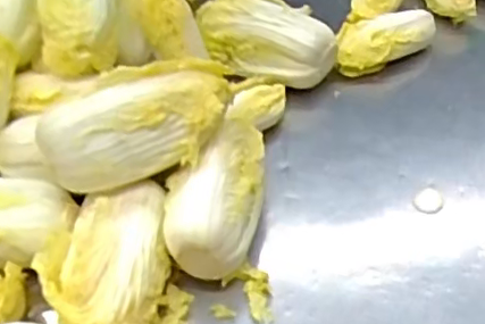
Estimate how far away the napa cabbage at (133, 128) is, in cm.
55.8
